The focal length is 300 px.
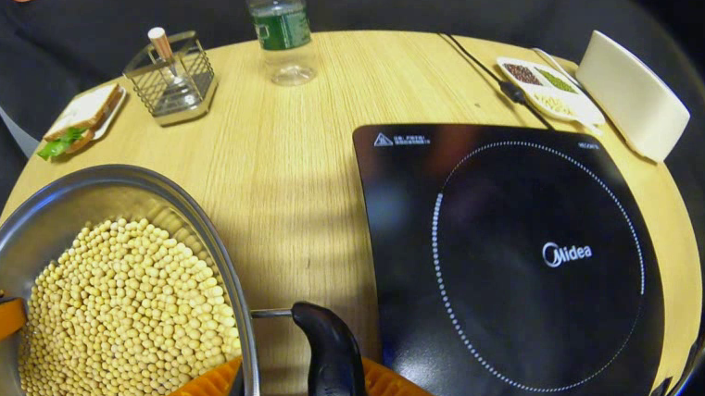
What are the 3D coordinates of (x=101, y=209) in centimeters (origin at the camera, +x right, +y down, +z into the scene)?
(-17.7, 0.4, 15.4)

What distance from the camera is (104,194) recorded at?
0.146 meters

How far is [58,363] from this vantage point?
0.101 m

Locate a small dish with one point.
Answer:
(542, 87)

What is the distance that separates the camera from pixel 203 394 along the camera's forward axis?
2.99 inches

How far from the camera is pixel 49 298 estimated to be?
122 mm

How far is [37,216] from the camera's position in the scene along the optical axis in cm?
12.1

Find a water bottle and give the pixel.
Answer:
(277, 10)

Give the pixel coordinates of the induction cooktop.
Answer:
(509, 260)

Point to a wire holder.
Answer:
(172, 80)

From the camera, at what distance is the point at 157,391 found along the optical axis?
0.114 meters

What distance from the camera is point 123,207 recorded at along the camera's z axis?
0.515 feet

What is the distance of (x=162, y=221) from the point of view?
0.162 meters

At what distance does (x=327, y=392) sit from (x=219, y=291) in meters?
0.103

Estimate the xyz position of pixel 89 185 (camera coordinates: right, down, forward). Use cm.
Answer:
(-17.1, -1.6, 13.7)
